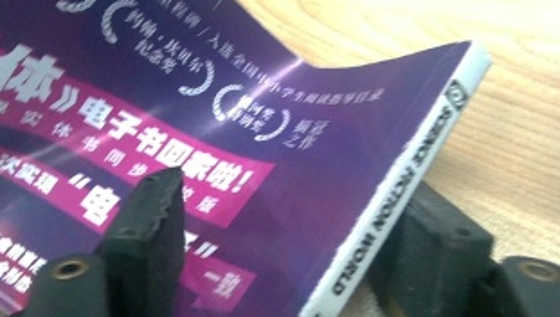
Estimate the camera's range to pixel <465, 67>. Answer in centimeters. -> 7.6
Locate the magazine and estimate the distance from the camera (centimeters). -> <161, 112>, 11.6 centimeters
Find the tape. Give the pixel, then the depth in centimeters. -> Not in this picture.
